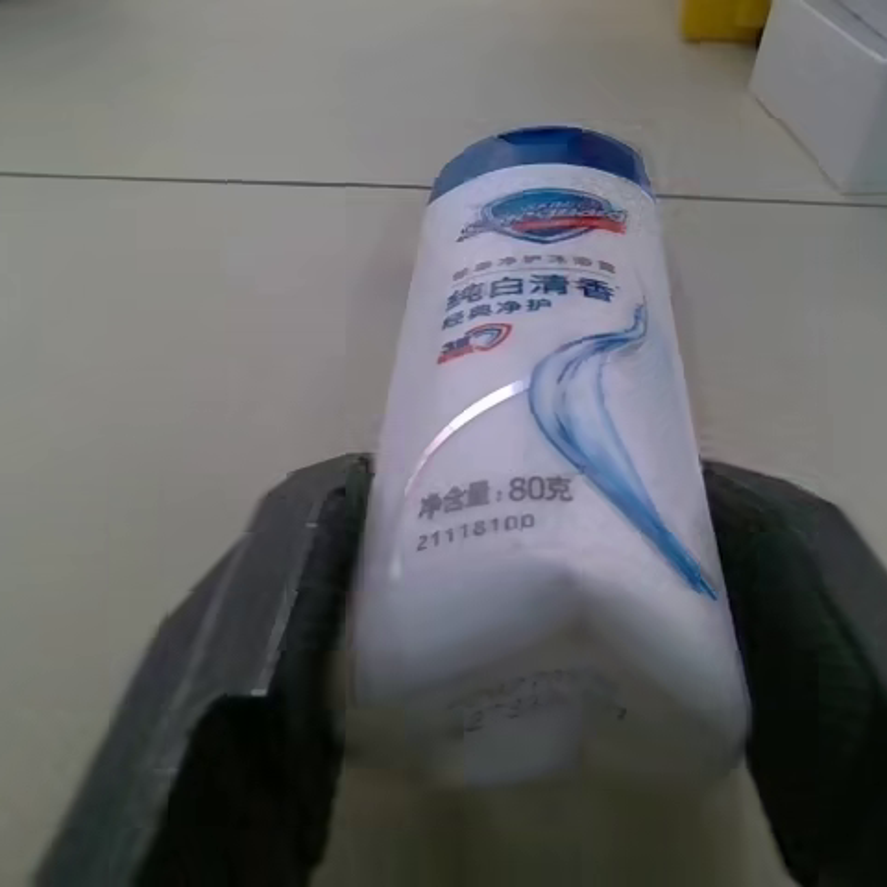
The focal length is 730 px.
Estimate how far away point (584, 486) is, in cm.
7.2
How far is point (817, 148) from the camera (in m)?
0.200
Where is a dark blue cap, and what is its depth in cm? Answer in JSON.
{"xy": [527, 146], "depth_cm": 13.5}
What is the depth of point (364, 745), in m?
0.072
